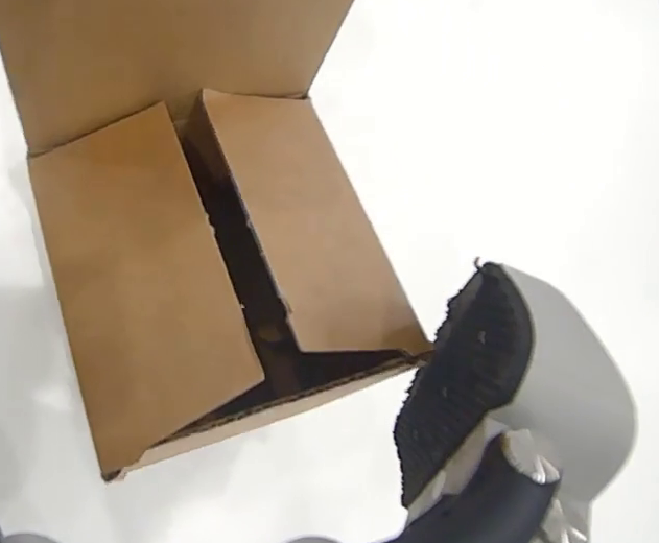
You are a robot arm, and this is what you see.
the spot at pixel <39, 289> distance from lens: 174 mm
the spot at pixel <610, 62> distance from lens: 314 mm
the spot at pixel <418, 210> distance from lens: 254 mm
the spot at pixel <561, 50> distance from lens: 298 mm
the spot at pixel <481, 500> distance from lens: 76 mm
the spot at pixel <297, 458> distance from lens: 224 mm
